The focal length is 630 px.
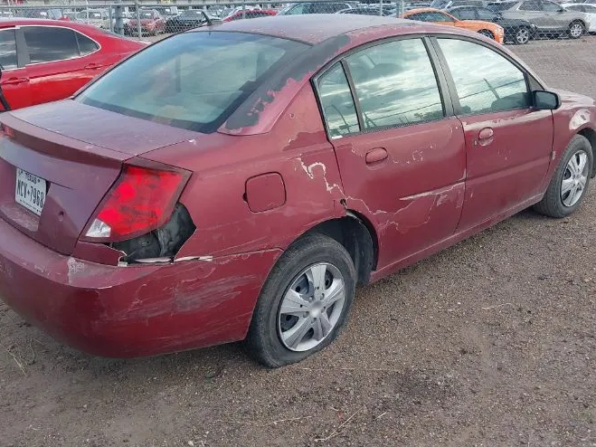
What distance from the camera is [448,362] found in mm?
3135

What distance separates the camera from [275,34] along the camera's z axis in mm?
3313

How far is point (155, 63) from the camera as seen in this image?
348 cm

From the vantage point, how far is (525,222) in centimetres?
496

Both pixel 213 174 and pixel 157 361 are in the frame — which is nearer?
pixel 213 174

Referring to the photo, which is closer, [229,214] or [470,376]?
[229,214]

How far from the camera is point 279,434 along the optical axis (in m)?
2.64

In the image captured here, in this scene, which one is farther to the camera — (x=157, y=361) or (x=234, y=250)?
(x=157, y=361)

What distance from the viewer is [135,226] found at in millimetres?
2399

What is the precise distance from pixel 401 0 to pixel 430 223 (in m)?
7.71

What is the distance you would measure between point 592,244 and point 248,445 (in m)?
3.15

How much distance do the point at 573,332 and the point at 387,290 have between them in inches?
42.8

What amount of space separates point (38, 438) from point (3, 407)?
1.05 feet

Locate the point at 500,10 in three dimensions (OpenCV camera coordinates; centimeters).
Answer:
(698, -734, 2131)

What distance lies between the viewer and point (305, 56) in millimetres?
3031

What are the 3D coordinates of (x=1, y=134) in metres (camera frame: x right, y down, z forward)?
(-1.48, -0.44, 3.12)

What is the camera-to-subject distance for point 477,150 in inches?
147

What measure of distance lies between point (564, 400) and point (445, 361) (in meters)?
0.57

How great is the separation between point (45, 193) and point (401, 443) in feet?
5.95

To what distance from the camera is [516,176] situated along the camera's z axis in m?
4.17

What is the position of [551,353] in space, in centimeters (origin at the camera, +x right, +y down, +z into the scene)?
(130, 66, 319)
